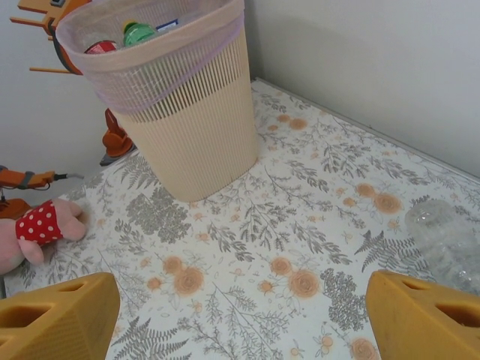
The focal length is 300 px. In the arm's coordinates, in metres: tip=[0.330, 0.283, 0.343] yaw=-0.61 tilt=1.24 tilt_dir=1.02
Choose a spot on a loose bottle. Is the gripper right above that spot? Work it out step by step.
Loose bottle: at (443, 241)
Spot straight below the gripper: below the picture
Offset right in the picture ≈ 0.239 m
Offset up in the picture ≈ 0.188 m
Picture right, in the arm's axes = (cos(yaw), sin(yaw)) = (cos(-0.61), sin(-0.61)) = (0.820, -0.573)
Picture up, in the arm's axes = (-sin(yaw), cos(yaw)) = (0.573, 0.820)
Move = offset right × picture right + offset up × picture up = 0.239 × (0.820, -0.573) + 0.188 × (0.573, 0.820) = (0.304, 0.017) m
Target = tip + move = (0.330, 0.283) + (0.304, 0.017) = (0.634, 0.300) m
Length of the move = √(0.304² + 0.017²) = 0.304 m
Lined up (within 0.02 m)? 0.304 ≥ 0.02, so no
